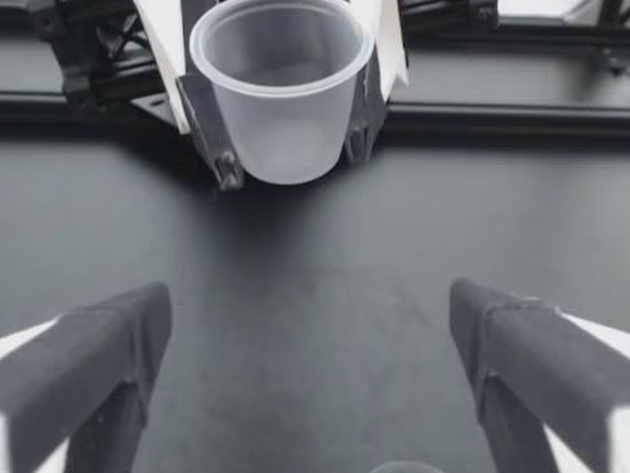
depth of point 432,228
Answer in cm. about 50.4 cm
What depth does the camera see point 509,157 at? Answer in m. about 0.573 m
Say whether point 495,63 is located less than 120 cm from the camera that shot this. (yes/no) yes
